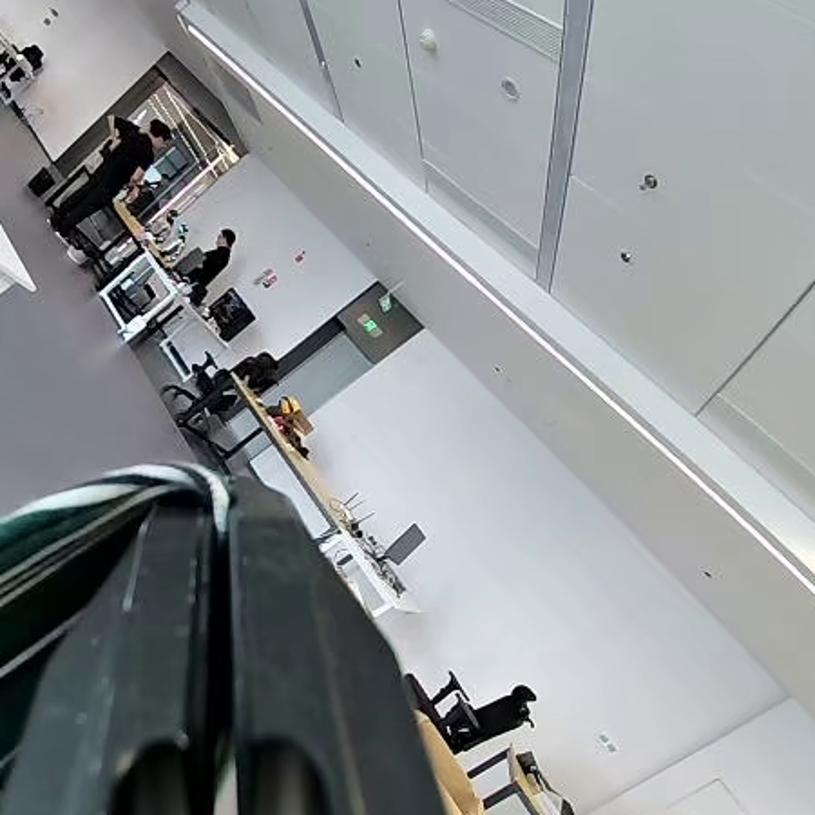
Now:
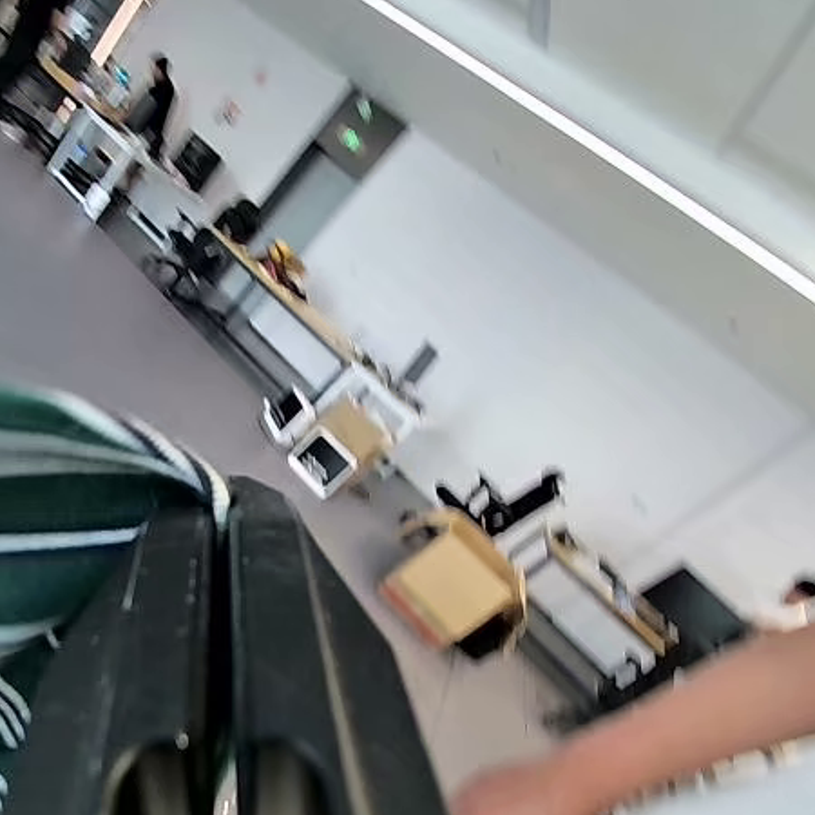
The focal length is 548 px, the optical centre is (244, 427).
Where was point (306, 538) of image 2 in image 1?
on the gripper
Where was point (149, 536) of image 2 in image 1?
on the gripper
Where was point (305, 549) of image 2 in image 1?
on the gripper
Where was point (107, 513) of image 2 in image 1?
on the gripper
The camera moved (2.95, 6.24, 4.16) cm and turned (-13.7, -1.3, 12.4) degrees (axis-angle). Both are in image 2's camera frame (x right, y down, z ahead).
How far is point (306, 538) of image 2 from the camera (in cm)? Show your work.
Same point in image 1: it moves with the camera, so can't triangulate
Depth by eye ≈ 7.5 cm
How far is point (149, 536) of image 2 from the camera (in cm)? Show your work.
Same point in image 1: it moves with the camera, so can't triangulate
Depth by eye ≈ 7.4 cm
